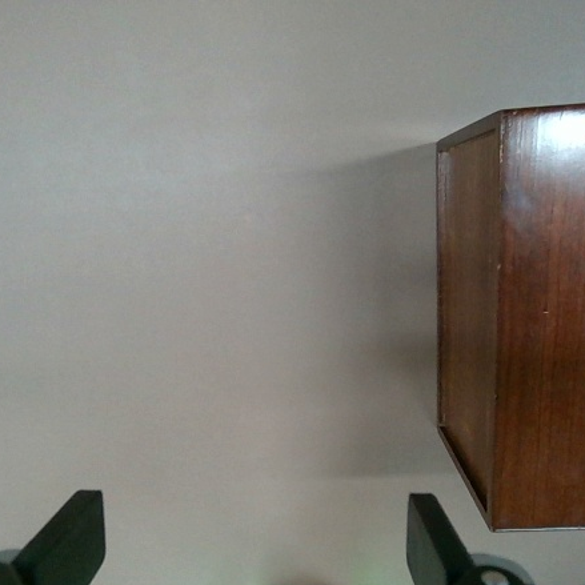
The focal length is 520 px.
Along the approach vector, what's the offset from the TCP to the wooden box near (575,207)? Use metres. about 0.228 m
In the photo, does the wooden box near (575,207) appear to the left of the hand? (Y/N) N
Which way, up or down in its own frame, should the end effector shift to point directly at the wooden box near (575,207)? up
